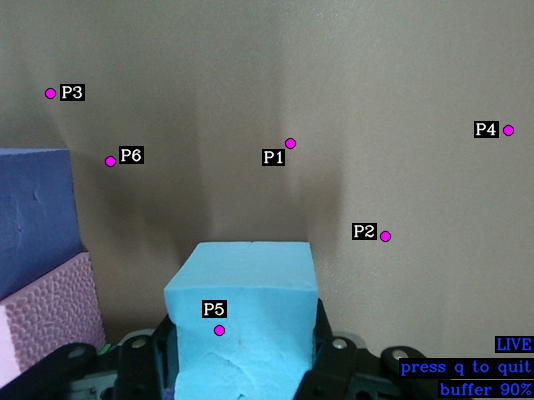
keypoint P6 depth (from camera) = 0.174 m
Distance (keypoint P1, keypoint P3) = 0.127 m
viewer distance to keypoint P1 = 0.169 m
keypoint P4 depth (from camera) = 0.164 m
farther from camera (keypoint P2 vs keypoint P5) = keypoint P2
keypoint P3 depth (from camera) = 0.167 m
